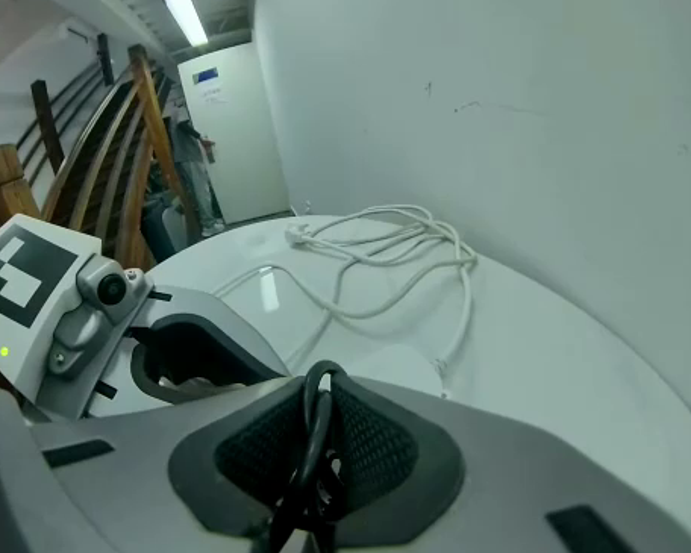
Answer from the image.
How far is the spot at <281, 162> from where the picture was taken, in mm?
2245
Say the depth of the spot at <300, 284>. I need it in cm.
28.2
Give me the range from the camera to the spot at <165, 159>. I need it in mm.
1758
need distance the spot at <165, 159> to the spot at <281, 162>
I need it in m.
1.238
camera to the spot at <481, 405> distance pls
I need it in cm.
15.2
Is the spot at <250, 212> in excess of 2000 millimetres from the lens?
yes
